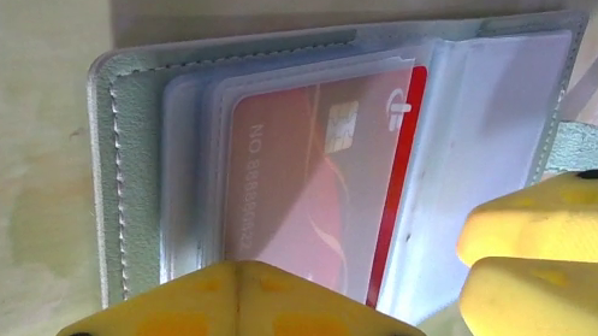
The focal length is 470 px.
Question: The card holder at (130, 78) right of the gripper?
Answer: No.

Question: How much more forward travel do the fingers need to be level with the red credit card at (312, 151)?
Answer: 1 centimeter.

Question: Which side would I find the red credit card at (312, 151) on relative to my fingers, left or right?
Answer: Right.

